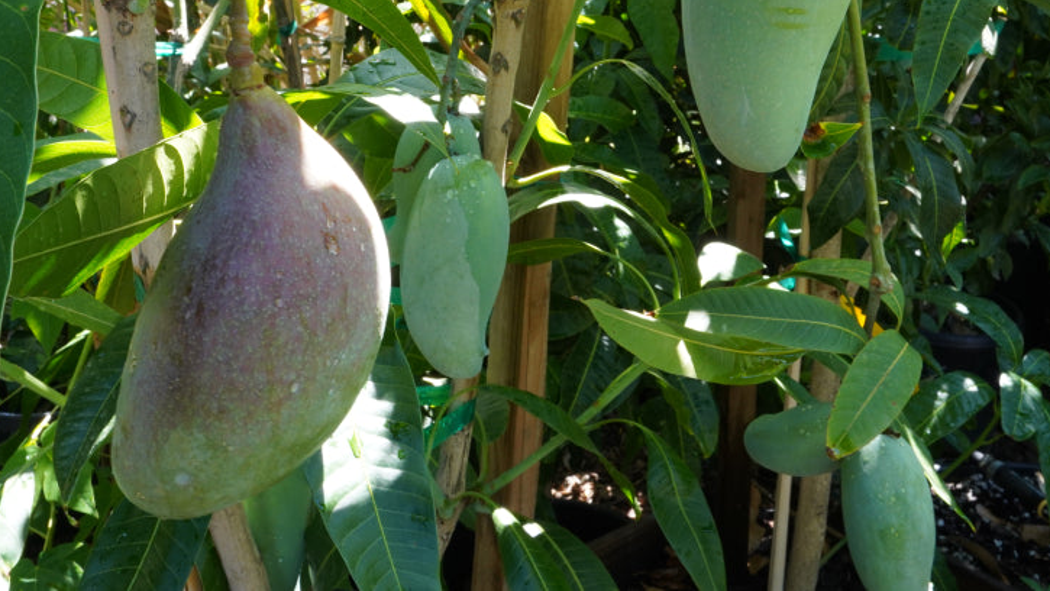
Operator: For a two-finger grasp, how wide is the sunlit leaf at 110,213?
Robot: Approximately 3.2 cm.
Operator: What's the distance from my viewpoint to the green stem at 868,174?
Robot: Close to 64.1 cm.
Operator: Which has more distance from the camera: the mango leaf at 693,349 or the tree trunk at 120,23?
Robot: the mango leaf
